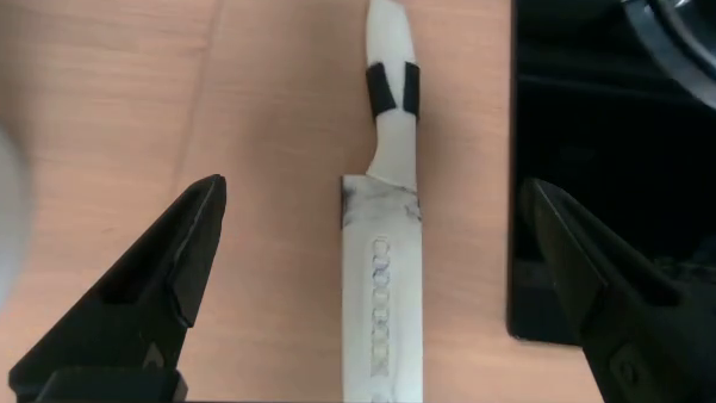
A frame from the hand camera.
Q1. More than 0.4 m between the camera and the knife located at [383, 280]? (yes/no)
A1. No

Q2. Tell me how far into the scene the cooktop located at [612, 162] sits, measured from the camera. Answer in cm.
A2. 25.8

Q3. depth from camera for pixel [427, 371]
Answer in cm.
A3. 22.4

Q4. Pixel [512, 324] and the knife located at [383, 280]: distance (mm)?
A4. 82

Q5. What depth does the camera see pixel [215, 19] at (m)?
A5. 0.267

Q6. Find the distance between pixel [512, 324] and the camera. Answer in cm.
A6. 23.1

